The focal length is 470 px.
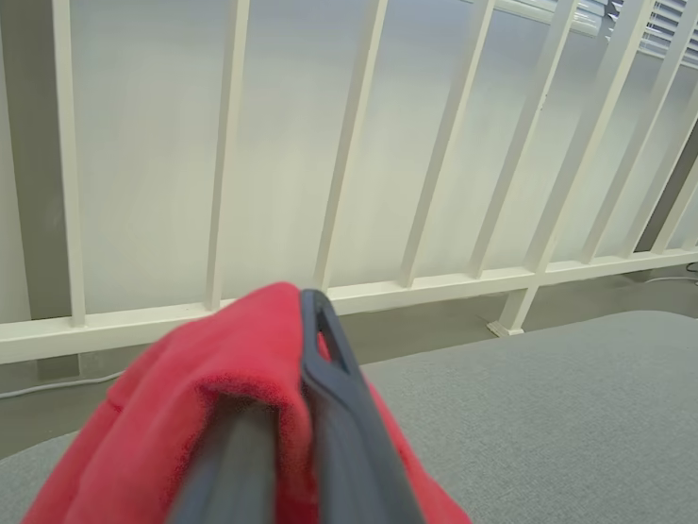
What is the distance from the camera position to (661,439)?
42.6 centimetres

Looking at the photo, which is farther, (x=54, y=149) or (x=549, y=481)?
(x=54, y=149)

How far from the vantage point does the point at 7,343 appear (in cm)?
52.3

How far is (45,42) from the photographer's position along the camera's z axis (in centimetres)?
55.0

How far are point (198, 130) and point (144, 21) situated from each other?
0.180 metres

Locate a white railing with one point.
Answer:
(230,118)

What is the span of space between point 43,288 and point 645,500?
2.659ft

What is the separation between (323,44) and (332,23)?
3.5 centimetres

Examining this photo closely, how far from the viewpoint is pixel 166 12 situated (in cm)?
63.4

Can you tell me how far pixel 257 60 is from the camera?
2.381 ft

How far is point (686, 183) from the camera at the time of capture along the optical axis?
1.354m

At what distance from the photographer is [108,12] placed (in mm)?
591

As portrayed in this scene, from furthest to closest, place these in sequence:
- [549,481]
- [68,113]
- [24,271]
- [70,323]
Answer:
[24,271]
[70,323]
[68,113]
[549,481]

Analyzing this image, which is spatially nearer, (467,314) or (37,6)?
(37,6)

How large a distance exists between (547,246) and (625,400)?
0.633m

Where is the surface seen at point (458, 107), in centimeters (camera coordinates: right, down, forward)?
(16.3, -23.4, 73.4)

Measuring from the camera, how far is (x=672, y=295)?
167.4 cm

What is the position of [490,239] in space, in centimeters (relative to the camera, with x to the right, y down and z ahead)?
(27.0, -4.3, 94.8)
